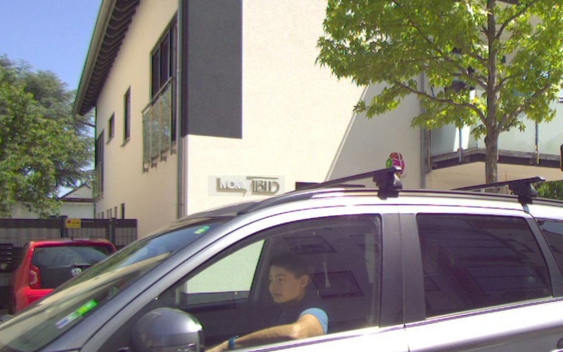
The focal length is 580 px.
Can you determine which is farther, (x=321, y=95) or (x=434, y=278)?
(x=321, y=95)

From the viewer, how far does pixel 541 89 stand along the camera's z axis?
6.38 m

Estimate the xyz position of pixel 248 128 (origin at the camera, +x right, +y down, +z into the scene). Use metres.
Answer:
(-0.52, -0.76, 10.26)

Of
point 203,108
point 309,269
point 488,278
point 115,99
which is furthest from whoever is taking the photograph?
point 115,99

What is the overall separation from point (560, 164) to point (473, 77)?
63.7 inches

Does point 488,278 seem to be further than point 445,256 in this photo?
Yes

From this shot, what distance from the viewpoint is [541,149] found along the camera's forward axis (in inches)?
423

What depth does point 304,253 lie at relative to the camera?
207cm

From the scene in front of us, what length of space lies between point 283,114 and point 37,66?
160 feet

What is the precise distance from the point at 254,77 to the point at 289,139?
3.84ft

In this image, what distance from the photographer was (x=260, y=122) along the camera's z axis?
10358 millimetres

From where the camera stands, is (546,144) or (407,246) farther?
(546,144)

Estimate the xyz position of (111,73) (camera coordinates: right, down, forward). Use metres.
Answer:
(-5.21, -3.03, 19.63)

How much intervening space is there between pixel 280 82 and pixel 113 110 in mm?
9443

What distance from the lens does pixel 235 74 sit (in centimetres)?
1026

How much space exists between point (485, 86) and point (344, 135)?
468 centimetres

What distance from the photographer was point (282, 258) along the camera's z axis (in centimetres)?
200

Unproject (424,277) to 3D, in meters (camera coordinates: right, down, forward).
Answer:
(0.63, 0.43, 2.51)

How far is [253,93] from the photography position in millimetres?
10353

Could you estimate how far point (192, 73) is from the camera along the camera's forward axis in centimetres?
1001

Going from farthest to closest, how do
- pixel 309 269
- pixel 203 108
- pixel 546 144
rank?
pixel 546 144
pixel 203 108
pixel 309 269

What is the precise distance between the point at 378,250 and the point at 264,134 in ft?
24.3

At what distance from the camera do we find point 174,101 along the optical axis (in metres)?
10.1
